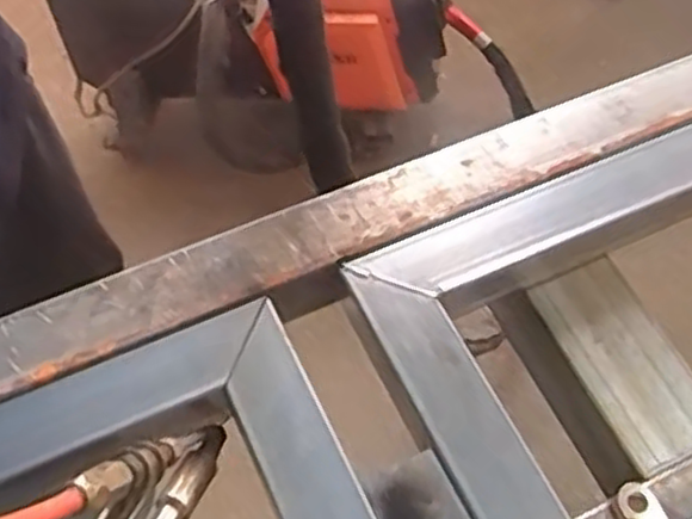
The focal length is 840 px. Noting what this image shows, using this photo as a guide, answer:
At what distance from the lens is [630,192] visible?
0.485 metres

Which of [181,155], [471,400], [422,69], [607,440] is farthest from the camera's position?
[181,155]

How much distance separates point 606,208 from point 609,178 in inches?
0.76

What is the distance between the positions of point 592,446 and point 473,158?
7.01 inches

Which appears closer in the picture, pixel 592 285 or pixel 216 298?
pixel 216 298

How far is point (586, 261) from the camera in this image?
1.662ft

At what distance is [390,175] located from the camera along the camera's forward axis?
0.482 meters

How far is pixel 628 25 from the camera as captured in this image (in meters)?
1.829

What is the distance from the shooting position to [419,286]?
1.464 feet

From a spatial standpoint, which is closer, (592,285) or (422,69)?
(592,285)

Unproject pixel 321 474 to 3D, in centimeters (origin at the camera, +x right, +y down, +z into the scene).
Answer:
(-1.1, 10.0, 39.4)

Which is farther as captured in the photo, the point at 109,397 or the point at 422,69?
the point at 422,69

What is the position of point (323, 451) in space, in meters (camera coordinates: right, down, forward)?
(-0.010, 0.091, 0.400)

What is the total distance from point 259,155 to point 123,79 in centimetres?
29.1

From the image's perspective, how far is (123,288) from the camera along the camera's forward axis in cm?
44.4

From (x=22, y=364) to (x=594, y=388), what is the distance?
30.4 cm

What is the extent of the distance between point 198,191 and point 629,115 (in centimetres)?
117.7

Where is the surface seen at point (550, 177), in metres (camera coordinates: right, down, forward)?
(0.118, -0.047, 0.485)

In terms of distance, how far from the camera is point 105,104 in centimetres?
150.1

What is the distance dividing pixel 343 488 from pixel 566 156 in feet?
0.772

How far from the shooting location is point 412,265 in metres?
0.454

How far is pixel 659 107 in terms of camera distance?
0.516 meters

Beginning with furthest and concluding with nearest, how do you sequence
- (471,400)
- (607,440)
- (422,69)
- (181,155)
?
(181,155) > (422,69) > (607,440) > (471,400)
